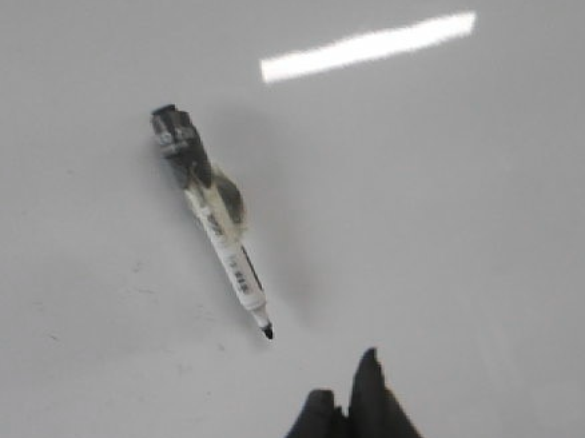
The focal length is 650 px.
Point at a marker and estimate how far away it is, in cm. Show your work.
Location: (214, 199)
Opposite edges: (165, 107), (265, 295)
Span in pixels = sqrt((265 - 165)^2 + (295 - 107)^2) = 213 px
Actual span: about 11.2 cm
Depth = focal length * actual span / span in pixels = 650 * 11.2 / 213 = 34.2 cm
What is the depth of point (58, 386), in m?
0.381
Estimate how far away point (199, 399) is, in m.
0.398
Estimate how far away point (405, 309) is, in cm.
40.8
